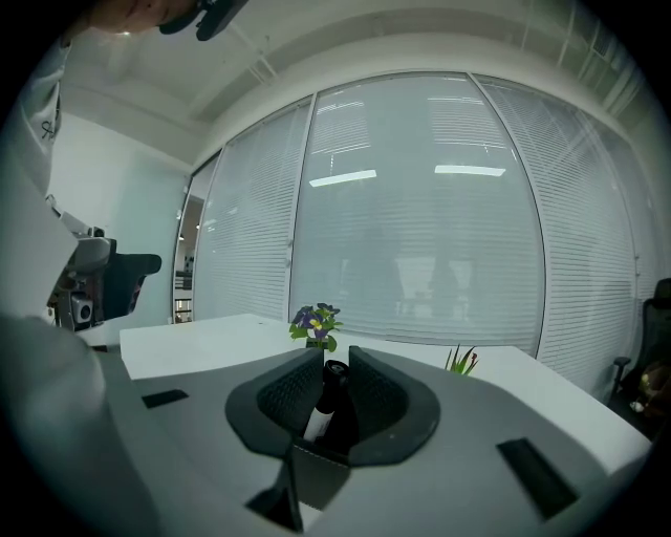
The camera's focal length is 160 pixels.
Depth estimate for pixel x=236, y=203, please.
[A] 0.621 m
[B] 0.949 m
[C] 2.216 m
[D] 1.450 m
B
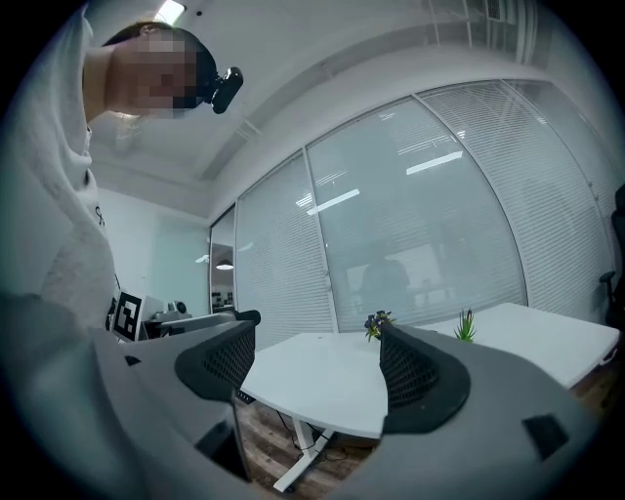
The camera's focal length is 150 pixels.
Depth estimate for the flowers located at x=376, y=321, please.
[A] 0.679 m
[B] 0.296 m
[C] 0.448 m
C
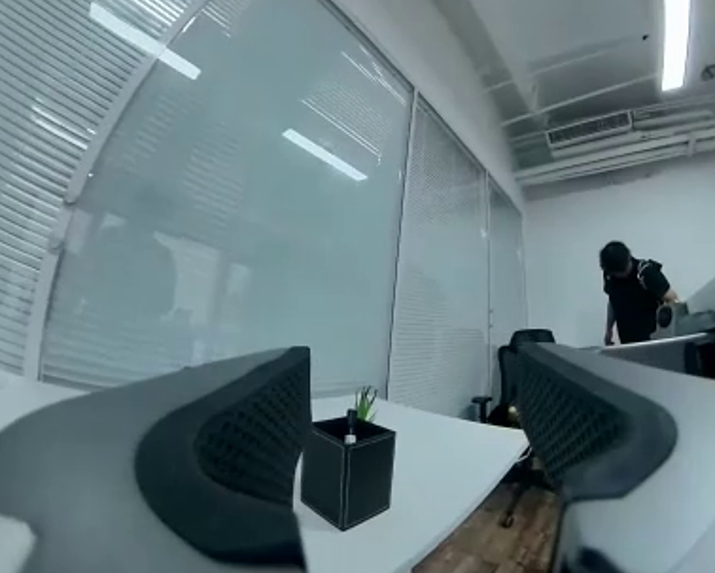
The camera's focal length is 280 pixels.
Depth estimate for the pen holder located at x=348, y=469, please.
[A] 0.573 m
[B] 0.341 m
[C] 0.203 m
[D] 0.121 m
B
